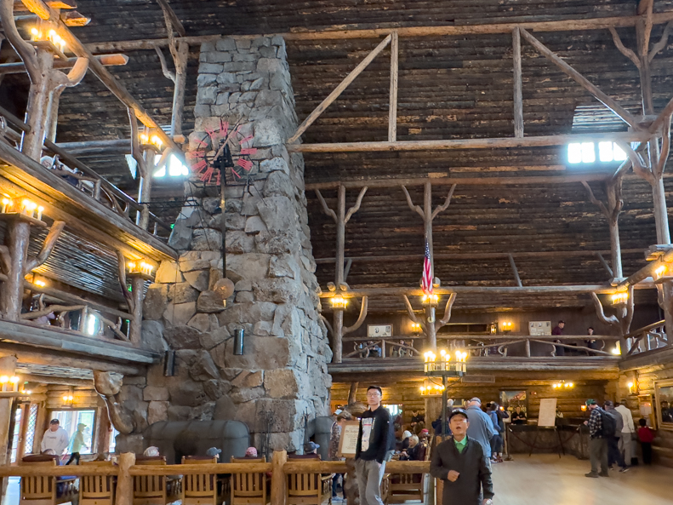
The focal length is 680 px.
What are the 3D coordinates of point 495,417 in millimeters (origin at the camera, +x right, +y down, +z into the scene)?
(3274, 3383, 14732)

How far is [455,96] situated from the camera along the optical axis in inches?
653

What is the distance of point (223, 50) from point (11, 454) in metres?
11.8

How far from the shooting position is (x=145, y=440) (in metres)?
11.8

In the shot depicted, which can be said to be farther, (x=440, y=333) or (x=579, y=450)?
(x=440, y=333)

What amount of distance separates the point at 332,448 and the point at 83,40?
995 cm

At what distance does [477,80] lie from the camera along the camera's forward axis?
16255 mm

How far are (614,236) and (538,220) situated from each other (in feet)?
7.87

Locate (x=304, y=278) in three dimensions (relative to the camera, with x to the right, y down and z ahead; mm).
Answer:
(-685, 528, 14281)

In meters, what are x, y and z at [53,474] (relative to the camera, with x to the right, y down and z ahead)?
(-3.65, 2.84, 8.88)

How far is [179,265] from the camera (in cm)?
1289

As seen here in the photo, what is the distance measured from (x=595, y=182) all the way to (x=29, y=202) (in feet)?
50.2

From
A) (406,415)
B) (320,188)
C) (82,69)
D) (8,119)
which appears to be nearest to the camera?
(82,69)

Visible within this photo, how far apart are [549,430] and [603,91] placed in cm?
995

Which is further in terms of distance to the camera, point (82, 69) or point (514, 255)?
point (514, 255)

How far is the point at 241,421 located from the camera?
11.7 meters

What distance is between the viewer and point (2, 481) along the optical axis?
9550 millimetres

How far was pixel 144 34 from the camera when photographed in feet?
47.3

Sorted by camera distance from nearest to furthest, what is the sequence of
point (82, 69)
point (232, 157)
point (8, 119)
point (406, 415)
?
point (82, 69), point (8, 119), point (232, 157), point (406, 415)

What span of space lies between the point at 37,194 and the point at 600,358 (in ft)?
50.8

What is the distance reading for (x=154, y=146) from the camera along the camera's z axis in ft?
41.6

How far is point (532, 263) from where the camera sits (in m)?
21.3

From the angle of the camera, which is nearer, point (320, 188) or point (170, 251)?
point (170, 251)
